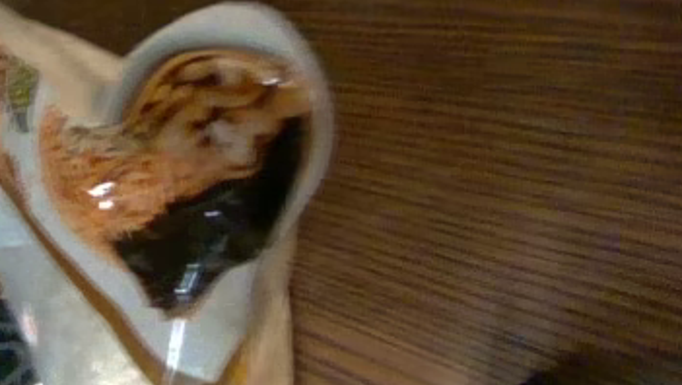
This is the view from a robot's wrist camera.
### How far away does the spot at (193, 280) sit from the point where this was shot?
Roughly 11.2 centimeters from the viewpoint.

### Is the spot at (191, 172) less than 20 centimeters from the camera? (Y/N)
Y

### how far is it the spot at (164, 300) to the spot at (193, 280)
Roughly 0.8 centimeters.

### Determine the additional camera distance of the spot at (164, 300) over the spot at (581, 284).
That's about 2.5 centimeters.

### Depth of the spot at (502, 382) from the viewer?
That's 10.3 centimeters.

### Please tell me the depth of the spot at (164, 12) as seen from the camera.
The depth is 11.0 centimeters.

